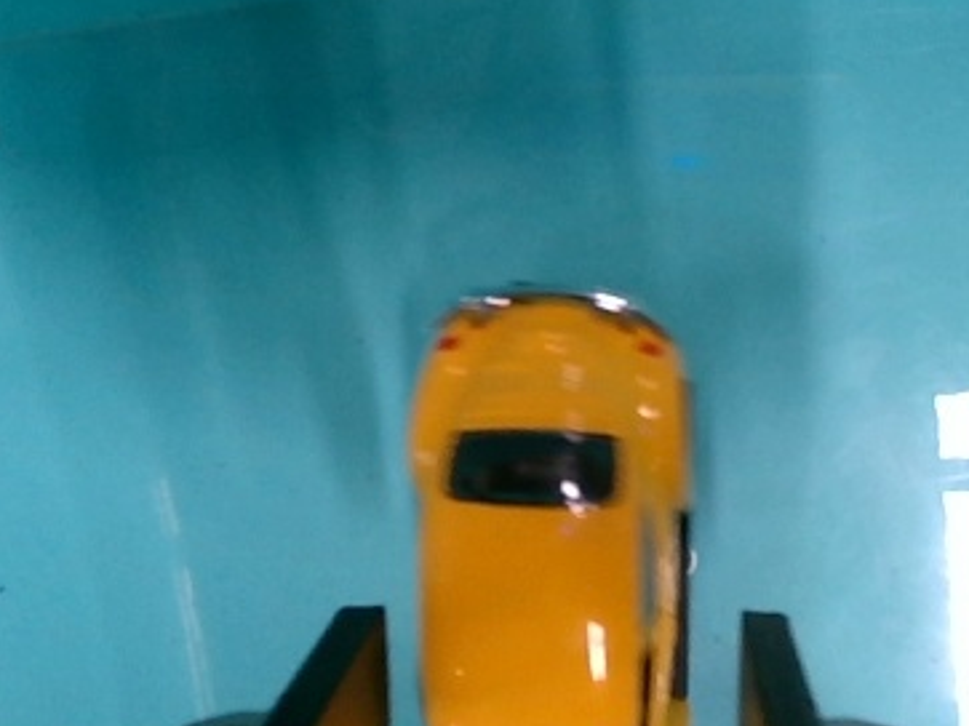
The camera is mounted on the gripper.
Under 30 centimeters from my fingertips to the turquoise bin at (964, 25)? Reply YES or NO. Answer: YES.
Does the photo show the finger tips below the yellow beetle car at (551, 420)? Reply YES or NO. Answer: YES.
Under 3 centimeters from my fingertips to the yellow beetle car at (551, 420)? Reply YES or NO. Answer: NO.
